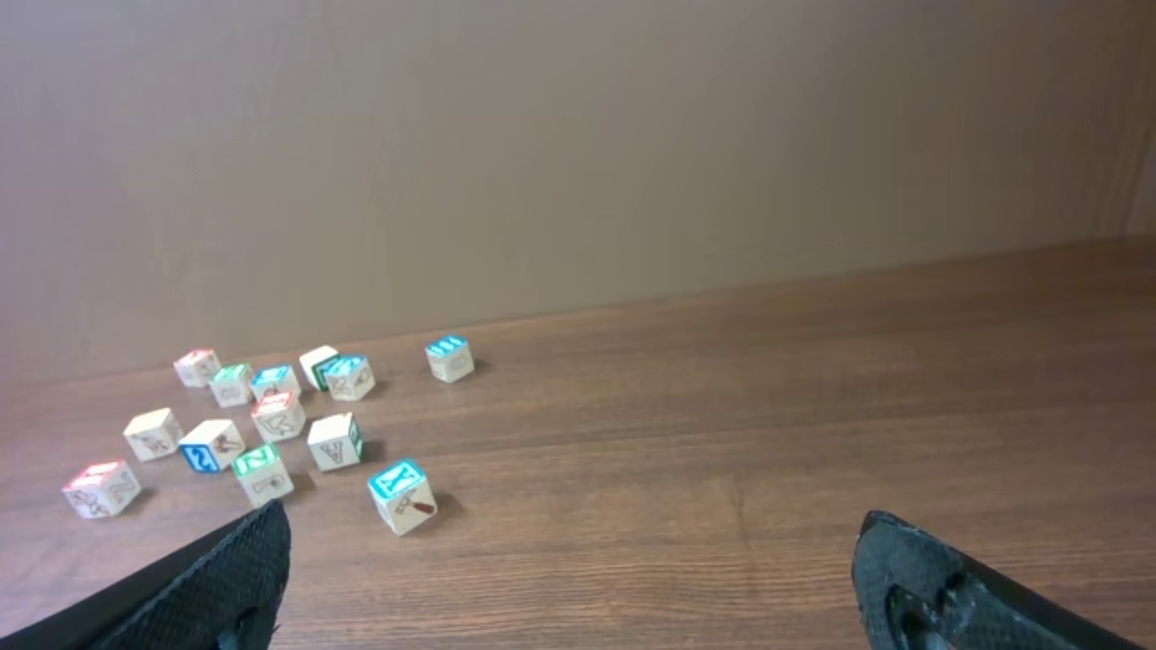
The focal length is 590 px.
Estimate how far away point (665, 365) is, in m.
0.50
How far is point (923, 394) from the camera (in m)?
0.41
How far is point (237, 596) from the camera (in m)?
0.08
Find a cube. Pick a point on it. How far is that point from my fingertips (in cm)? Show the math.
Where the fingertips would meet: pixel (571, 538), depth ≈ 9.5 cm
Cube: pixel (400, 486), depth ≈ 36.2 cm
Ahead = object depth - fingertip depth = 36.2 - 9.5 = 26.7 cm
Right of the fingertips ≈ -10.6 cm
Down from the fingertips ≈ 6.6 cm
Straight-line distance = √(ahead² + right² + down²) = √(26.7² + (-10.6)² + 6.6²) = 29.5 cm
